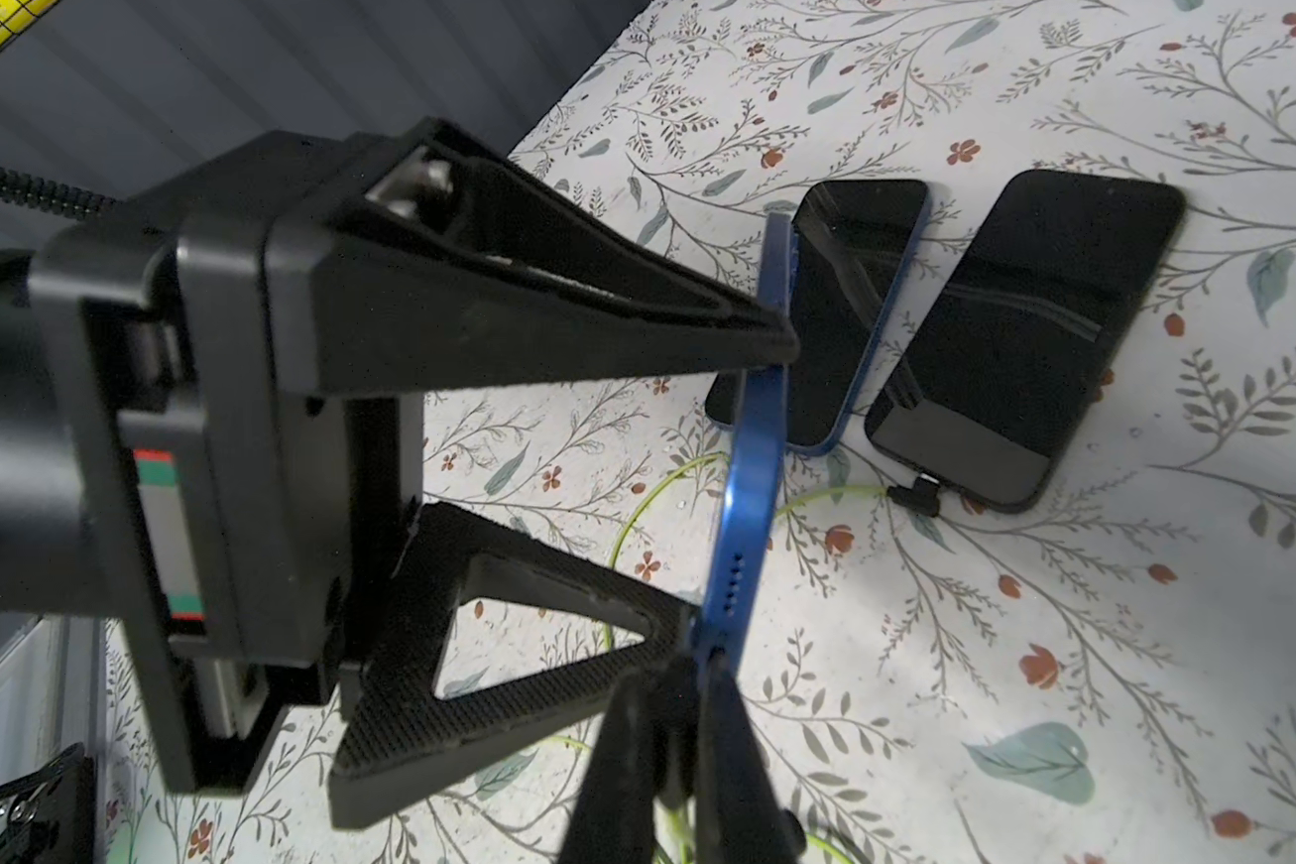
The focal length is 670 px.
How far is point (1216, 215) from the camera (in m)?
0.265
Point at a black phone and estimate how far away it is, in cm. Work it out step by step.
Pixel: (975, 414)
Edge pixels: (938, 481), (1105, 177)
Apparent size = √((1105 − 938)² + (481 − 177)²) = 347 px
Physical size ≈ 14.7 cm
Distance = focal length × physical size ÷ apparent size = 670 × 14.7 ÷ 347 = 28.4 cm
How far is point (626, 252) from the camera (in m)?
0.125
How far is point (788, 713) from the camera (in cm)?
23.6
